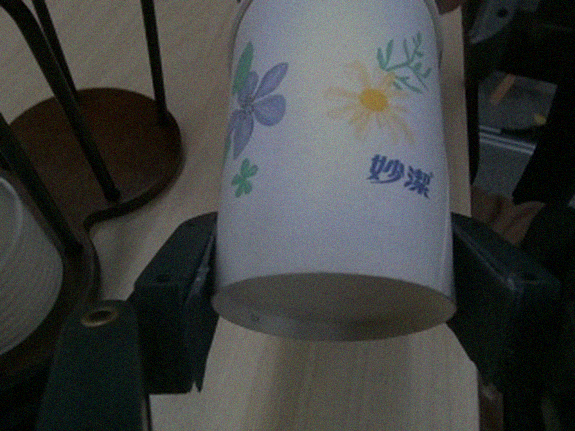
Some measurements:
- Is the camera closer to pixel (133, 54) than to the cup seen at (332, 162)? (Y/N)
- N
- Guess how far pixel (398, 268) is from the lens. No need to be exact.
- 7 cm
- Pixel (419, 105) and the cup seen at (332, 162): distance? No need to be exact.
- 2 cm
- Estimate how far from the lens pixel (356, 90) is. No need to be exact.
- 7 cm
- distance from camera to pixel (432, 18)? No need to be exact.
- 9 cm
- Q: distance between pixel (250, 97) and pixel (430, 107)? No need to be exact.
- 4 cm
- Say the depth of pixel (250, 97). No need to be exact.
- 8 cm
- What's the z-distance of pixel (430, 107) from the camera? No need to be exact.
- 8 cm
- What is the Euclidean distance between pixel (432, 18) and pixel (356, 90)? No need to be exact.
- 3 cm
